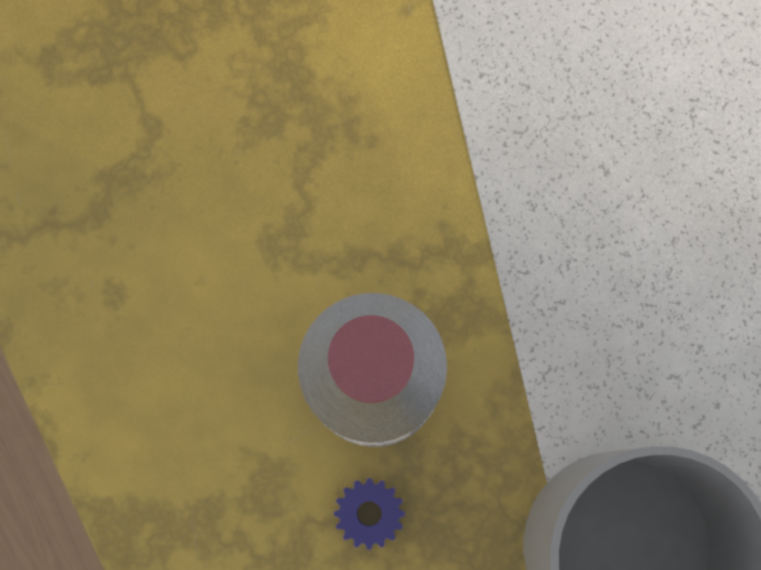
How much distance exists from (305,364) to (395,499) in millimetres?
104

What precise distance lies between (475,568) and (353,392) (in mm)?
161

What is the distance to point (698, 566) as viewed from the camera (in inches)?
25.75

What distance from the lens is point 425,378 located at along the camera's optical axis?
0.560 metres

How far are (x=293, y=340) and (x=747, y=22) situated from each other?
24.7cm

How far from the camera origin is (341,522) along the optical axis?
2.115ft

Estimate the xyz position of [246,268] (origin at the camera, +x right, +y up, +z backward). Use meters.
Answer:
(-0.059, 0.007, -0.676)

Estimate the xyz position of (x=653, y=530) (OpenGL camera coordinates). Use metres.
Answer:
(0.116, -0.105, -0.656)

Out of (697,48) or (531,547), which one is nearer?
(531,547)

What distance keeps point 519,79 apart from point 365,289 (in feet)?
0.381

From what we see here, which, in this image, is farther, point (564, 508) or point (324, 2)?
point (324, 2)

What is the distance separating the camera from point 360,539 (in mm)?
644

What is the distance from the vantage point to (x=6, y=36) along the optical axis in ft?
2.264

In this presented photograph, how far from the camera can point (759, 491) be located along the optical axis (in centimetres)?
66.2

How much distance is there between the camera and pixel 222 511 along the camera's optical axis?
663 mm

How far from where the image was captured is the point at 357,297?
57.5 cm

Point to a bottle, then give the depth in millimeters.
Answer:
[372, 369], 532 millimeters

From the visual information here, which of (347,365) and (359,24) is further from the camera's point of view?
(359,24)
